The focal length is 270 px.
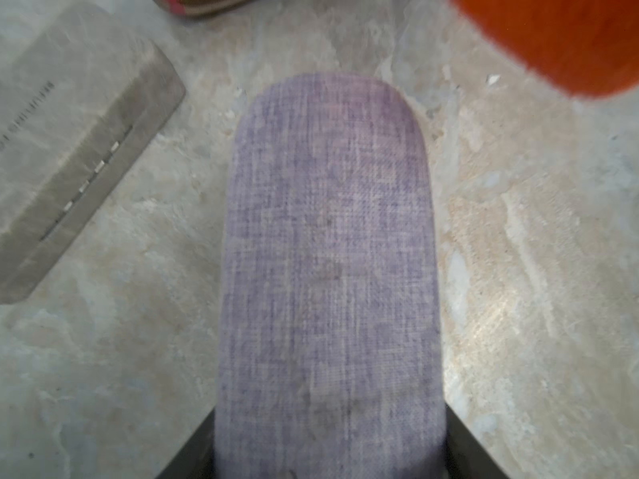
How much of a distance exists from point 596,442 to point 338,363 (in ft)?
0.527

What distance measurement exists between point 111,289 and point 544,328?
9.51 inches

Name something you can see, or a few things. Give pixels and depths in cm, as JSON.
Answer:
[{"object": "grey marble-look rectangular case", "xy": [51, 166], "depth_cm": 14.2}, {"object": "lilac woven-fabric eyeglass case", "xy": [328, 249], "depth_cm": 6.7}]

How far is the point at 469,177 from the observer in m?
0.158

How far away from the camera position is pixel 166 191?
0.562 feet

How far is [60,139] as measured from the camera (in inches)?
5.70

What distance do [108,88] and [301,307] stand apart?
163 mm

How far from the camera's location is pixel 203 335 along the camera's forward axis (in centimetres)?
15.1

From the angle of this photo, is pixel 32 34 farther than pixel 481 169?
Yes

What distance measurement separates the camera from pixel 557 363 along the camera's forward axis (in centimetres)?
13.3

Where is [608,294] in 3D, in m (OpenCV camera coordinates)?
(0.158, 0.028, 0.138)

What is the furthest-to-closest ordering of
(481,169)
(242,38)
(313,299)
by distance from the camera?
1. (242,38)
2. (481,169)
3. (313,299)

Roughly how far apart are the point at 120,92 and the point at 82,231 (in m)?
0.081

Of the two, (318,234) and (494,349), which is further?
(494,349)

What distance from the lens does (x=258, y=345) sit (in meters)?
0.065

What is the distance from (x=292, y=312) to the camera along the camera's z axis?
65mm

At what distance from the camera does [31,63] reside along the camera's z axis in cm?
15.7

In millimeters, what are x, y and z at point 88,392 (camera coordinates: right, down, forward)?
(-124, 77, 150)
